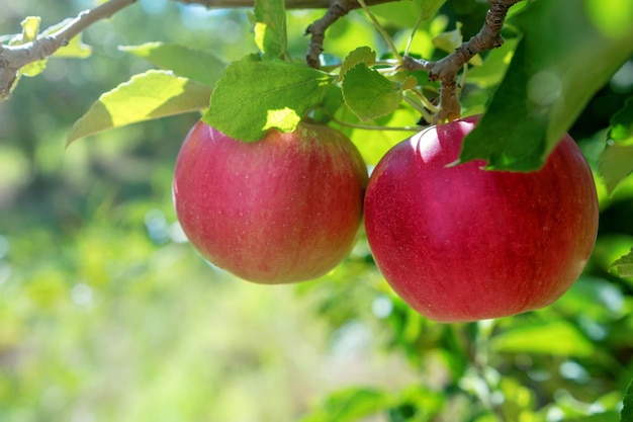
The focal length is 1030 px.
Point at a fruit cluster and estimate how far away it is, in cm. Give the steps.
Location: (400, 208)
Endpoints: (173, 190), (595, 239)
Apparent size = √((595 - 173)² + (239 - 190)²) = 425 px
Actual size ≈ 14.7 cm
Depth = focal length × actual size / apparent size = 1030 × 14.7 / 425 = 35.6 cm
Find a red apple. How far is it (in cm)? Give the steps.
Location: (478, 227)
Endpoints: (365, 217), (594, 237)
Apparent size = √((594 - 365)² + (237 - 217)²) = 230 px
Actual size ≈ 7.7 cm
Depth = focal length × actual size / apparent size = 1030 × 7.7 / 230 = 34.5 cm
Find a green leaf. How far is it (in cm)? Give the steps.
Location: (142, 102)
Endpoints: (71, 130), (207, 86)
Apparent size = √((207 - 71)² + (130 - 86)²) = 143 px
Actual size ≈ 5.6 cm
Depth = focal length × actual size / apparent size = 1030 × 5.6 / 143 = 40.3 cm
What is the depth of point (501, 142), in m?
0.276
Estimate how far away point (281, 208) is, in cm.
38.0
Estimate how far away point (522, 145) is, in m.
0.274
